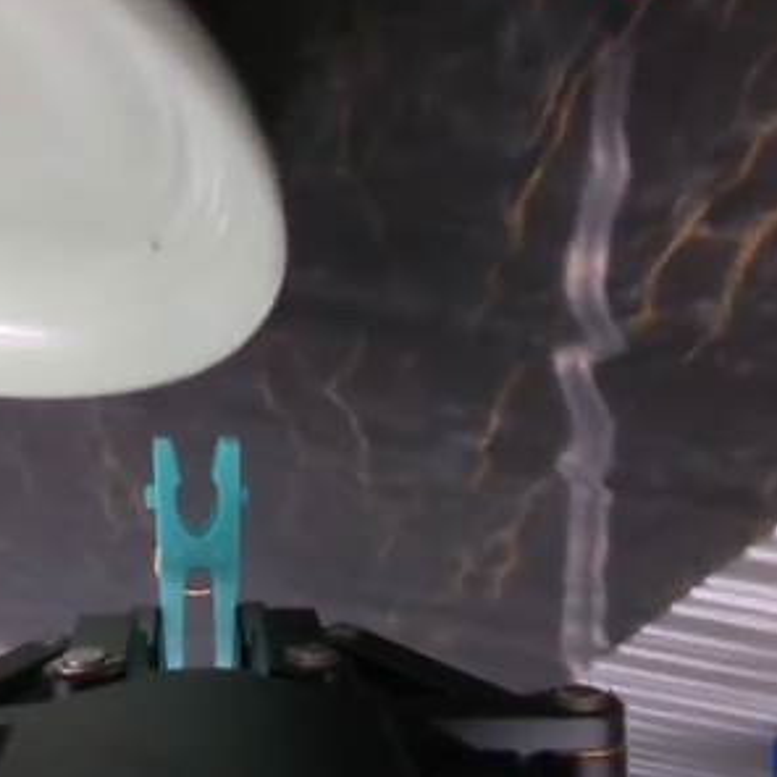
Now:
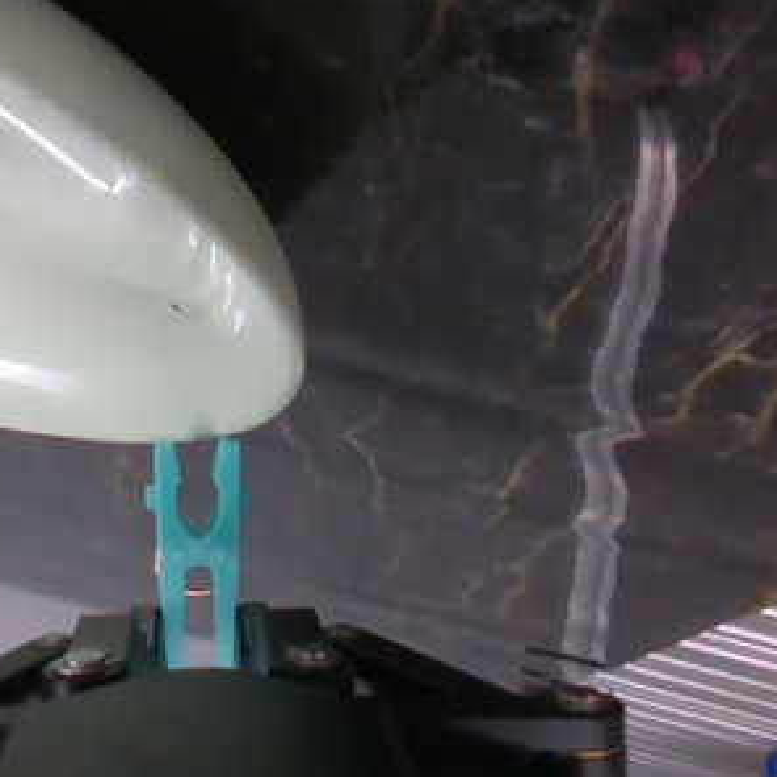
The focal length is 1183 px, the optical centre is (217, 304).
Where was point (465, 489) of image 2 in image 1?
[449, 441]
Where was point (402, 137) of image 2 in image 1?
[363, 11]
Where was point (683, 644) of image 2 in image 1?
[674, 609]
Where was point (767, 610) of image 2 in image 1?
[751, 550]
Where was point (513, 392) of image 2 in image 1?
[486, 309]
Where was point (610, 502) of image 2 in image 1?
[596, 439]
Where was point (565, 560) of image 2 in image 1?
[557, 522]
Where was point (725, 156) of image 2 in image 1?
out of view
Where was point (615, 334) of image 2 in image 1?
[578, 221]
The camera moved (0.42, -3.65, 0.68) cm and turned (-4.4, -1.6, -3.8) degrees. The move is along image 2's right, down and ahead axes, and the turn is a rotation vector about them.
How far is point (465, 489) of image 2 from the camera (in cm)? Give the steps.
Match in image 1: (449, 441)
Lens distortion: small
Corrected for the turn = (449, 441) rotated by (4.4, 1.6, 3.8) degrees = (475, 366)
Parallax in y = 366 - 489 = -123 px
Pixels from centre = 366 - 304 = 62 px
Depth = (focal length · move down - pixels from centre · move ahead) / parallax = (1183 · (-3.65) - 62 · 0.68) / (-123) = (-4317.95 - 42.16) / (-123) = -4360.11 / (-123) = 35.4 cm
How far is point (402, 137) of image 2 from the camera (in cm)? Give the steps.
Match in image 1: (363, 11)
Lens distortion: small
Corrected for the turn = (363, 11) rotated by (4.4, 1.6, 3.8) degrees = (423, -77)
Parallax in y = -77 - 137 = -214 px
Pixels from centre = -77 - 304 = -381 px
Depth = (focal length · move down - pixels from centre · move ahead) / parallax = (1183 · (-3.65) - (-381) · 0.68) / (-214) = (-4317.95 - (-259.08)) / (-214) = -4058.87 / (-214) = 19.0 cm
